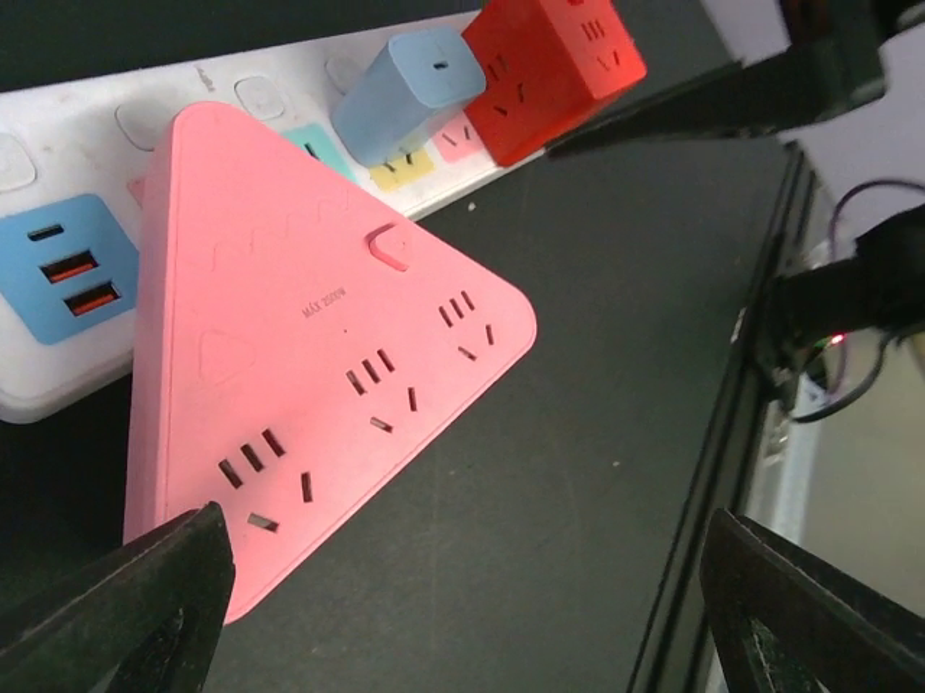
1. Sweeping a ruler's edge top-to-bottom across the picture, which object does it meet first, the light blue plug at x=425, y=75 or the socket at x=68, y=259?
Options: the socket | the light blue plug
the light blue plug
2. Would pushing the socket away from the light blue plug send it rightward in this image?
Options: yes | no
no
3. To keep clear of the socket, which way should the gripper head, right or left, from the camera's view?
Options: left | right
right
